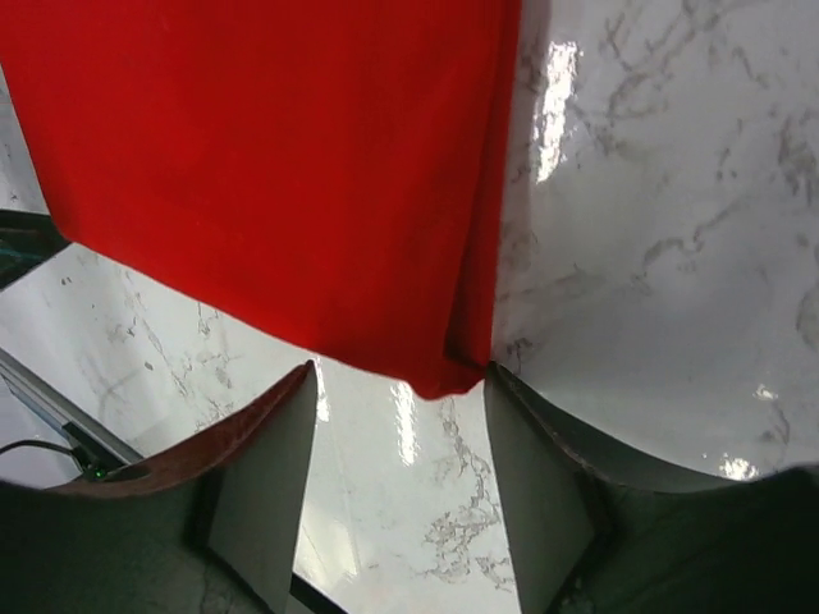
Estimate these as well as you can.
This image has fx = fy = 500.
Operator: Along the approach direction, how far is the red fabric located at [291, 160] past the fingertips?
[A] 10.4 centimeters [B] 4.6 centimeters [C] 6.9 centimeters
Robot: [B] 4.6 centimeters
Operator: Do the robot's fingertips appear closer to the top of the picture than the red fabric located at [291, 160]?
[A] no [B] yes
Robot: [A] no
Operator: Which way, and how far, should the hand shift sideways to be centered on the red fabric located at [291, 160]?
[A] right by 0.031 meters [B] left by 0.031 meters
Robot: [B] left by 0.031 meters
